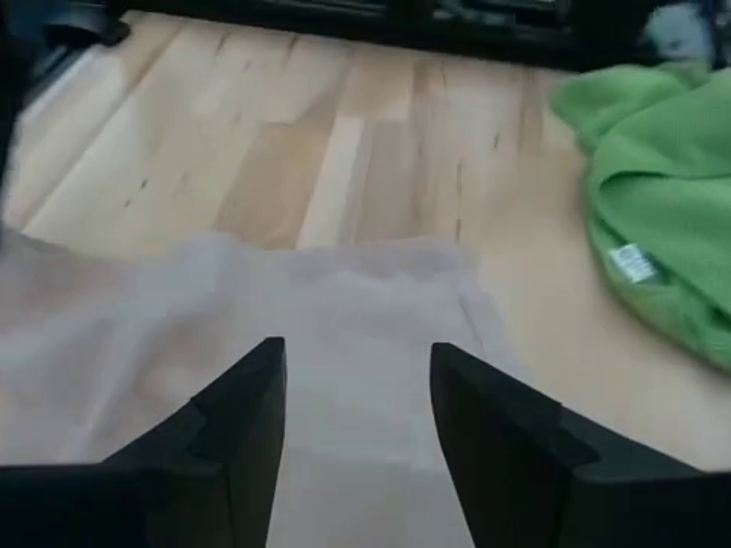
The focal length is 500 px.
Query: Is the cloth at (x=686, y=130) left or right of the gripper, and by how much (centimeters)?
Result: Right 17.9 cm.
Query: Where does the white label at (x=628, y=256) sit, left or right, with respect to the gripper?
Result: Right.
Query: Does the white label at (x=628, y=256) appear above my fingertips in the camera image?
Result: Yes.
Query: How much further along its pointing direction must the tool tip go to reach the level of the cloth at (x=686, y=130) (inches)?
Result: 6.4 in.
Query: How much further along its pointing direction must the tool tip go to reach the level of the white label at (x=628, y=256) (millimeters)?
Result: 125 mm.
